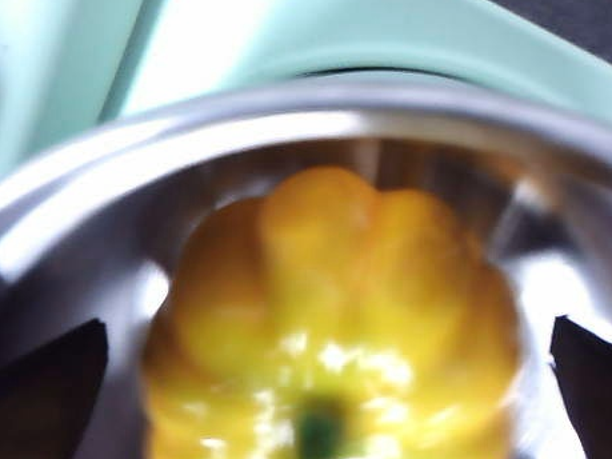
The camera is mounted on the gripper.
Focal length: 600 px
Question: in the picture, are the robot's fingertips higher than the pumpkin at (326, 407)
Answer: Yes.

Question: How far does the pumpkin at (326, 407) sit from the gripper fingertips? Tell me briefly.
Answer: I estimate 0.6 inches.

